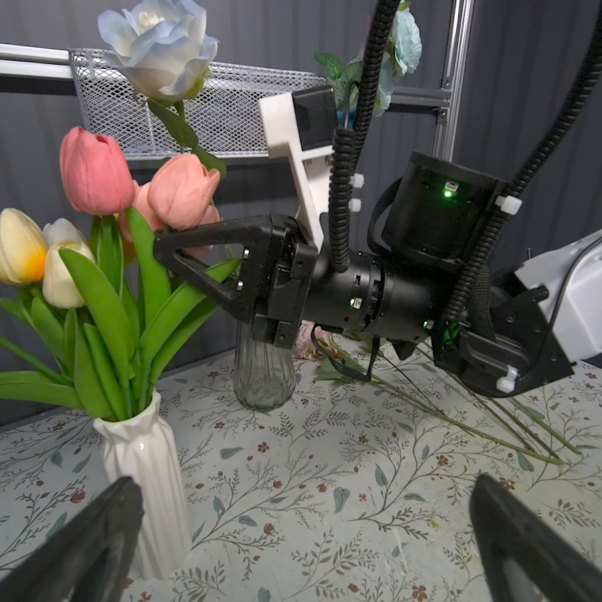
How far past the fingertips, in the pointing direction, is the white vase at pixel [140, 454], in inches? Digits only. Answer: 5.1
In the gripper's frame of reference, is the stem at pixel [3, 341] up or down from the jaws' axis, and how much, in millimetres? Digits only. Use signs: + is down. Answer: 31
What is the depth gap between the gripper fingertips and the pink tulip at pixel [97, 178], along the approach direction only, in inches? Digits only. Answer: 6.5
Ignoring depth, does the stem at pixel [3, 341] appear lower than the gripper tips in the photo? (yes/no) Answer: No
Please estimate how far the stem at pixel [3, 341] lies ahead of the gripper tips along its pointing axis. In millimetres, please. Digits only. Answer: 119
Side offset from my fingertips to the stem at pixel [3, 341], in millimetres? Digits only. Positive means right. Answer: -191
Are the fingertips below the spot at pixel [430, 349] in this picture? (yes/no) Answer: Yes
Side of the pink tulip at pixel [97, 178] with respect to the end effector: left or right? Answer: left
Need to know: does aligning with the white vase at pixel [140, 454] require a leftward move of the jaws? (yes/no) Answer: Yes
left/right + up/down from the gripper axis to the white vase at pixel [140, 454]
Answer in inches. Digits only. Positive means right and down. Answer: -5.2, 5.6
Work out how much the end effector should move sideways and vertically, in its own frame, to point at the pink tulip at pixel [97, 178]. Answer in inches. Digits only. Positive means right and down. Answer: -5.2, -2.2
